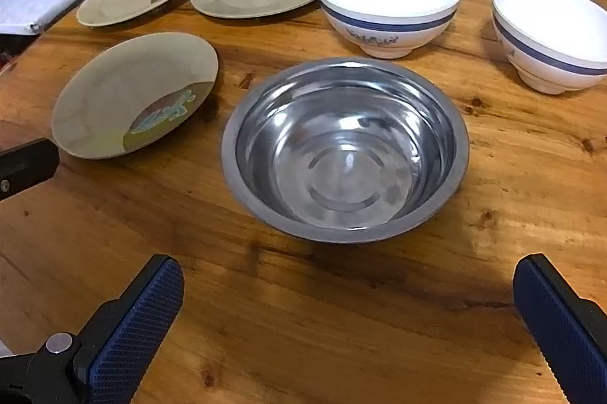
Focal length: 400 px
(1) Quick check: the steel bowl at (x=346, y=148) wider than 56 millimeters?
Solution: yes
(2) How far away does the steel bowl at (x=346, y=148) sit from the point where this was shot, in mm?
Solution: That's 247 millimeters.
